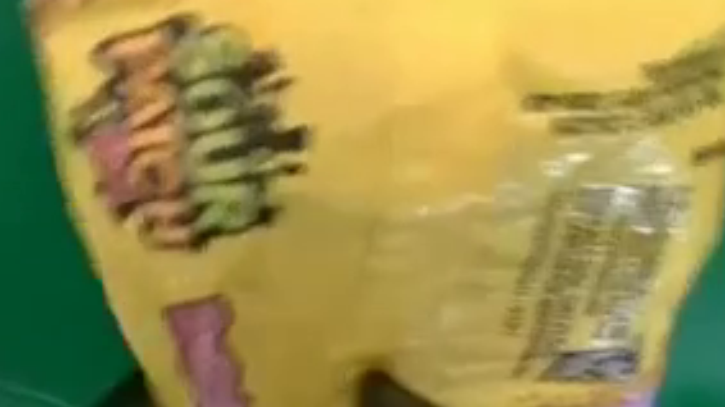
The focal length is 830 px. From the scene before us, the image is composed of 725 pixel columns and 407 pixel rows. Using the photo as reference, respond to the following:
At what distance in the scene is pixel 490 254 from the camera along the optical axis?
9.0 centimetres

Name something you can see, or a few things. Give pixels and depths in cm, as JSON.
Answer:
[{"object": "yellow candy packet", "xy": [390, 172], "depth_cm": 8.2}]

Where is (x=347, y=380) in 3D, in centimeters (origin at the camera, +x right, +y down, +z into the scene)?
(-0.2, 2.0, 9.3)

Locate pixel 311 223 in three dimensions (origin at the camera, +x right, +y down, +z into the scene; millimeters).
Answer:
(-5, 2, 82)

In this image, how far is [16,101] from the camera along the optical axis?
3.29 inches

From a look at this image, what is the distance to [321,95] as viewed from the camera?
0.078 m

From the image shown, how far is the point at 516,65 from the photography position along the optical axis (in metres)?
0.082

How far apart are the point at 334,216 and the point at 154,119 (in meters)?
0.020

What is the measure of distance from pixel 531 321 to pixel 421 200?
0.021 metres

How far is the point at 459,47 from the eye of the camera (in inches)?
3.17

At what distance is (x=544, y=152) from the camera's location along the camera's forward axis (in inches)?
3.40

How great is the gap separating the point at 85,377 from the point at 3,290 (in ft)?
0.049

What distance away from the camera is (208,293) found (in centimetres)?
8.3

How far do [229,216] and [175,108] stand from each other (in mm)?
12

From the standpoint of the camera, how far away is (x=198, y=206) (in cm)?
7.9
